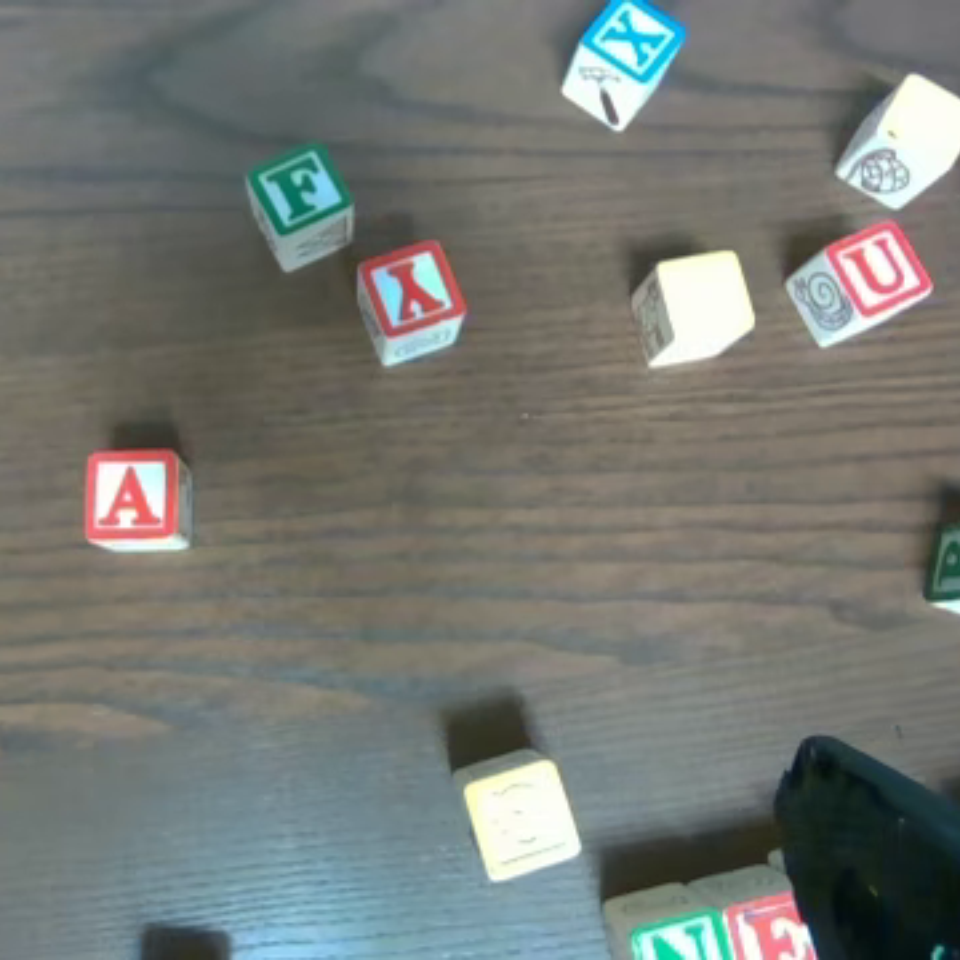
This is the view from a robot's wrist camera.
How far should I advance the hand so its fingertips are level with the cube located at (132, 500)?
0.184 meters

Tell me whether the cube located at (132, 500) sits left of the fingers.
yes

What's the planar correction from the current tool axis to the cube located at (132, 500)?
0.074 meters to the left, 0.060 meters down

